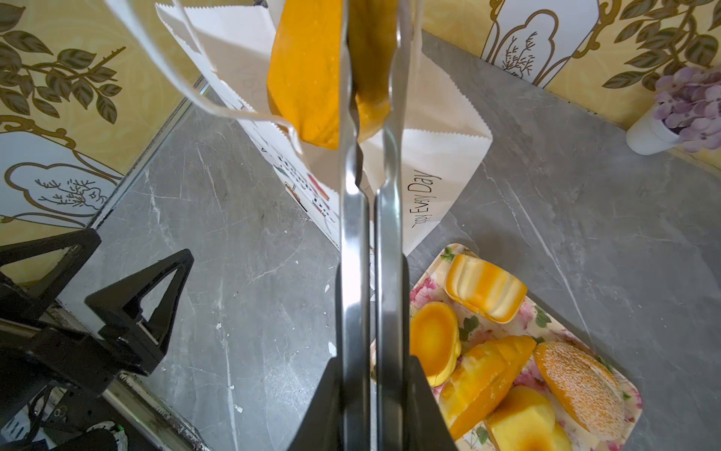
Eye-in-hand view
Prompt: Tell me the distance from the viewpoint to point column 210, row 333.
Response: approximately 38.7 centimeters

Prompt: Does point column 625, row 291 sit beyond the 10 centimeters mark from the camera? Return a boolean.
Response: true

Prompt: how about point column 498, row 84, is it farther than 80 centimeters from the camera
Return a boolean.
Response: false

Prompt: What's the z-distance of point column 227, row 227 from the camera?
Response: approximately 41.5 centimeters

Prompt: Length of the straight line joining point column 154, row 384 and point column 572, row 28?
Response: approximately 80.1 centimeters

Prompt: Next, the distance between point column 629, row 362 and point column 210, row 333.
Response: approximately 58.8 centimeters

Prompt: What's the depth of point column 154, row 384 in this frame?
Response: approximately 37.9 centimeters

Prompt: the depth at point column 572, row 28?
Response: approximately 38.0 centimeters

